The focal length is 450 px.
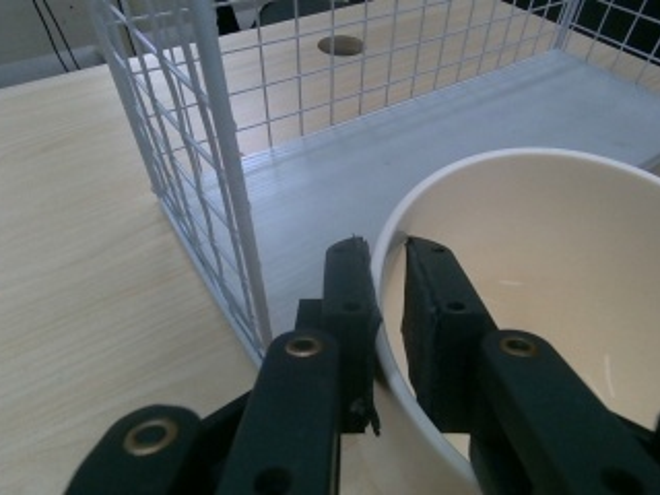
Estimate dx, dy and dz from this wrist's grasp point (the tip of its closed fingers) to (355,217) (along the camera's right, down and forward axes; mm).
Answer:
(3, -25, 153)

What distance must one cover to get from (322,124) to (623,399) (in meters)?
0.268

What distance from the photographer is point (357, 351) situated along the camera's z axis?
0.079 metres

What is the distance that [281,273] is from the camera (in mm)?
237

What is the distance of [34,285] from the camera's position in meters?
0.249

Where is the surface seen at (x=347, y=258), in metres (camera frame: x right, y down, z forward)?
(0.004, 0.003, 0.102)

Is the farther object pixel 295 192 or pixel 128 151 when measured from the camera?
pixel 128 151

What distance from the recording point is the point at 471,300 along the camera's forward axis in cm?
8.0

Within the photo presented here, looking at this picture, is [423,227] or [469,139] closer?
[423,227]

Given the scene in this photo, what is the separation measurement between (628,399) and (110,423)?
0.697 feet

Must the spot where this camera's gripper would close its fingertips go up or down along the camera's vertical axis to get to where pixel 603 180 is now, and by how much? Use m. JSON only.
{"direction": "up", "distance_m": 0.032}

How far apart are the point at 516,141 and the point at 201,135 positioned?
235 mm

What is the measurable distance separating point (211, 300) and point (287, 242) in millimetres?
52

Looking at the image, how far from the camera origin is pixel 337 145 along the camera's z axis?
31.3 cm

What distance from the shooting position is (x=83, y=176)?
311mm

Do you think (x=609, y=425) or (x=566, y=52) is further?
(x=566, y=52)

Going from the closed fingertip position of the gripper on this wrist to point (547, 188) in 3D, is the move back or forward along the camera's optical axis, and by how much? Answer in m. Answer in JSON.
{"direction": "forward", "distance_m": 0.053}

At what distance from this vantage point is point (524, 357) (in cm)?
6.6

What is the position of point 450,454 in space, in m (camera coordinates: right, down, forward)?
(0.020, 0.034, 0.073)

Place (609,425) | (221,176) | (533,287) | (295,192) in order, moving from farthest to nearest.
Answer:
(295,192)
(533,287)
(221,176)
(609,425)

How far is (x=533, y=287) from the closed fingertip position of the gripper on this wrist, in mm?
104

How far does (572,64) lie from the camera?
40.4cm

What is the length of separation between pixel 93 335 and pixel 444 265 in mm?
201

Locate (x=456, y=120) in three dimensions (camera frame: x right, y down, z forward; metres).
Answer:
(0.097, -0.096, 0.337)

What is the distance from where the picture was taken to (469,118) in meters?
0.339

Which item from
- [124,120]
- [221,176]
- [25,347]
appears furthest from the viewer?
[124,120]

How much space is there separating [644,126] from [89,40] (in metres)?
1.542
